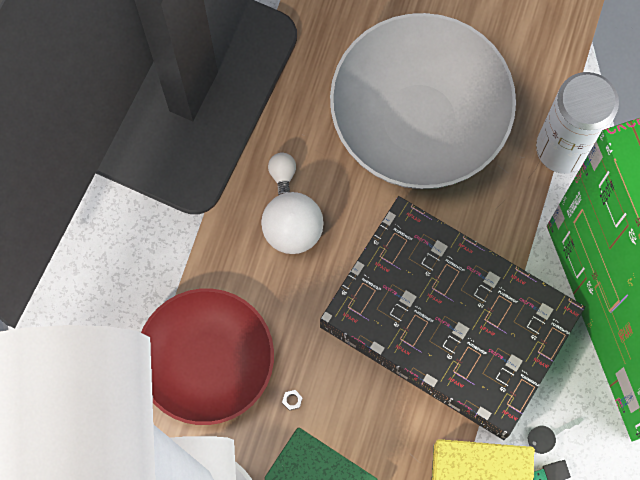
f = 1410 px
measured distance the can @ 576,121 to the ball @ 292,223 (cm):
27
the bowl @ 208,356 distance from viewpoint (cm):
128
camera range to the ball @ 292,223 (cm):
126
